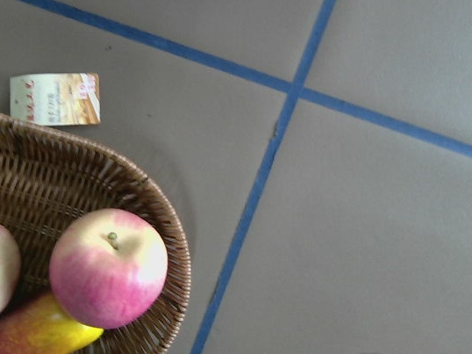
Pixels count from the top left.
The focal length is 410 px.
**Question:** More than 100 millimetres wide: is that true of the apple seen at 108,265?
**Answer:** Nope

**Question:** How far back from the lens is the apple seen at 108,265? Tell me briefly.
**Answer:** Somewhere near 241 millimetres.

